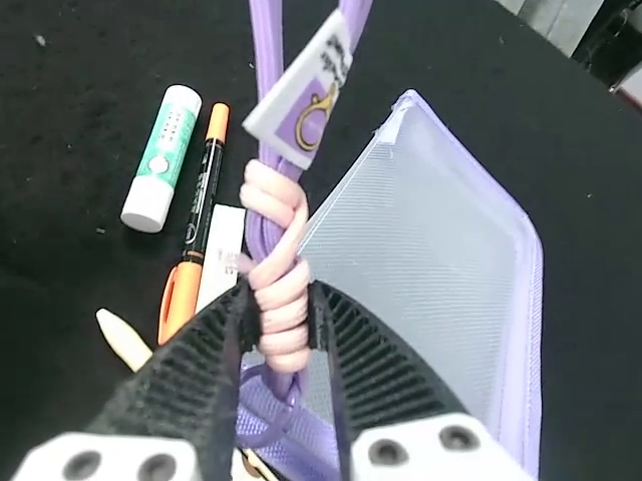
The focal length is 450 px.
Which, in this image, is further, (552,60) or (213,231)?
(552,60)

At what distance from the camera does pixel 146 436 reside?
72 millimetres

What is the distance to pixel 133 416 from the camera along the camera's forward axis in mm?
76

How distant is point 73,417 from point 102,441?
0.148 metres

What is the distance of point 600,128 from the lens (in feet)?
1.177

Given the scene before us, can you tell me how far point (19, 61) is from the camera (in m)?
0.269

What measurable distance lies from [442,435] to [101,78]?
279 millimetres

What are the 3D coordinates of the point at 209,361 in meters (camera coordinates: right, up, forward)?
(-0.021, -0.025, 0.090)

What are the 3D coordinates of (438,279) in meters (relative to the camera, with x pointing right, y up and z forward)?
(0.071, -0.025, 0.262)

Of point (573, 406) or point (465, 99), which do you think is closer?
point (573, 406)

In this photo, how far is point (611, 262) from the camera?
0.299m

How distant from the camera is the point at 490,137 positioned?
0.327 metres

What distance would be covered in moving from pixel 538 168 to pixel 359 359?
0.915 feet

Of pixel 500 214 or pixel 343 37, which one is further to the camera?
pixel 500 214

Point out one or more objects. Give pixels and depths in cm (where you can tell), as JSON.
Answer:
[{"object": "purple mesh pouch", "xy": [421, 252]}, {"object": "pale yellow stick", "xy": [125, 342], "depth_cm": 19.9}]

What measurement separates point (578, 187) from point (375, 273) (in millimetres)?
176

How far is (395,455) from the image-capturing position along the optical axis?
76 millimetres

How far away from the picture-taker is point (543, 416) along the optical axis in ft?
0.781
